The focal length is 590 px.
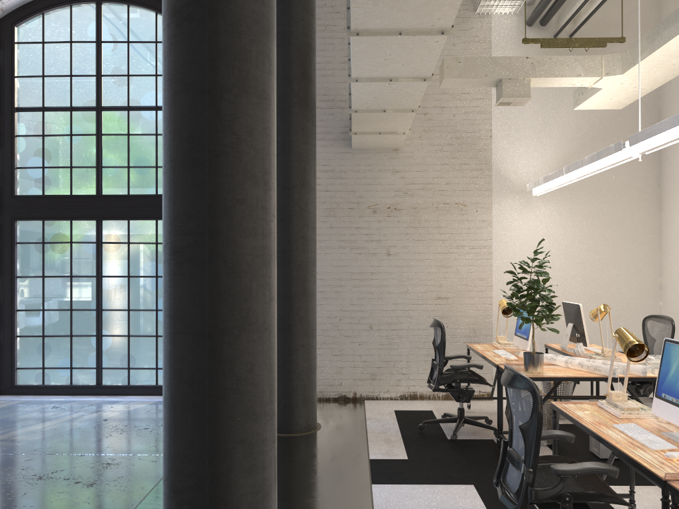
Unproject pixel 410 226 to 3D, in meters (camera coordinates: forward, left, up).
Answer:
(7.01, -0.85, 0.44)

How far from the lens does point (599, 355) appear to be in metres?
5.34

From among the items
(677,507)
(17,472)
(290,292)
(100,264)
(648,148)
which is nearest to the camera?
(677,507)

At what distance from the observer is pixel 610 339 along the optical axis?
6952mm

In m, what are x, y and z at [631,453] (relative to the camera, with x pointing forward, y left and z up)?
(2.73, -1.36, -0.88)

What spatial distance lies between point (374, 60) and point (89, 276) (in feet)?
16.6

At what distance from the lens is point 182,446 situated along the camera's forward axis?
255 centimetres

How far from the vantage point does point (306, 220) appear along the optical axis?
5678mm

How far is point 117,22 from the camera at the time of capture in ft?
24.4

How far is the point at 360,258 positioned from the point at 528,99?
2.92 meters

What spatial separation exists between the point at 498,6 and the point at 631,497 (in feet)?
17.9

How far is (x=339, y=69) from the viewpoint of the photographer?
7.04 m

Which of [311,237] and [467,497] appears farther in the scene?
[311,237]

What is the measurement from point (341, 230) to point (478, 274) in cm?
171

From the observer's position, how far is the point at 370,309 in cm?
702

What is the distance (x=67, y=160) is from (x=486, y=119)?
17.1 feet

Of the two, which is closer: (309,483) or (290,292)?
(309,483)

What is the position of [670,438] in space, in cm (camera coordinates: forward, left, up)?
(297, -167, -88)

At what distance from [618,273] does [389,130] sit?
3.27 metres

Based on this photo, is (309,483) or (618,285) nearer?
(309,483)

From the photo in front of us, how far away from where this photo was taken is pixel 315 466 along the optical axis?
4.70 meters

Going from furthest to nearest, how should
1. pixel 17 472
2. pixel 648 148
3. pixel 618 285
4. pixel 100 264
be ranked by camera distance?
pixel 100 264, pixel 618 285, pixel 17 472, pixel 648 148

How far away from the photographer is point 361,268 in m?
7.03
